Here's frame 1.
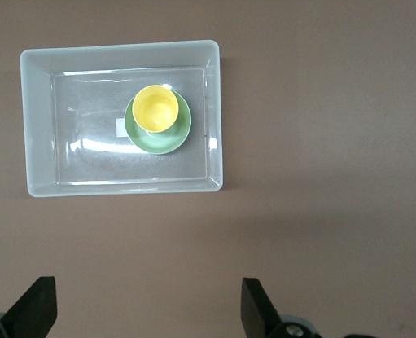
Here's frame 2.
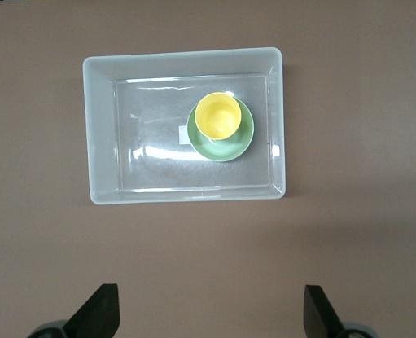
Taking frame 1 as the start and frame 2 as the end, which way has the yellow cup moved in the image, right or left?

right

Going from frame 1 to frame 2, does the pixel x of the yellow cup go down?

no

